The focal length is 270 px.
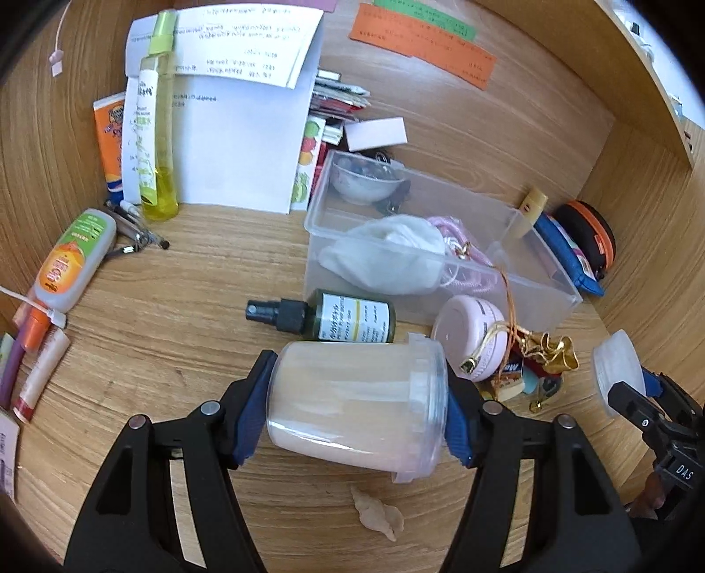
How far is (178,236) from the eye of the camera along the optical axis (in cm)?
22.3

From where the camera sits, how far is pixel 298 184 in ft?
0.921

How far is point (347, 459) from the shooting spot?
86 millimetres

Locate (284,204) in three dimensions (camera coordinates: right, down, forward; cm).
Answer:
(-7.4, -8.9, 28.4)

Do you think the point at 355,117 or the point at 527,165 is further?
the point at 527,165

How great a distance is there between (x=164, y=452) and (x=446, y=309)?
7.42 inches

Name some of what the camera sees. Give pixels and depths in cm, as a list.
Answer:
- jar (355, 399): 8.7 cm
- desk (176, 308): 17.2 cm
- gold ribbon (547, 353): 14.7 cm
- white cloth (388, 260): 17.2 cm

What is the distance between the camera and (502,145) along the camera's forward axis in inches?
14.11

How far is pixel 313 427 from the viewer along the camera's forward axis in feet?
0.284

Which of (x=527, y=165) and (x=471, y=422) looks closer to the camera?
(x=471, y=422)

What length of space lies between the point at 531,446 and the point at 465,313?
4.48 inches

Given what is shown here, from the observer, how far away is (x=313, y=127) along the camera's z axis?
0.790 feet

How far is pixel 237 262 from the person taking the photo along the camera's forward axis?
22.2 cm

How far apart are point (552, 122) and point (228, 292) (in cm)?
55.0

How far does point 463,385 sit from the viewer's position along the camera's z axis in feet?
0.284

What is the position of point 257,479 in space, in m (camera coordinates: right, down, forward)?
(-0.052, 0.107, 0.113)

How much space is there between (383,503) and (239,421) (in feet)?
0.363

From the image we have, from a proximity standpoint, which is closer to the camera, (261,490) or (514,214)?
(261,490)
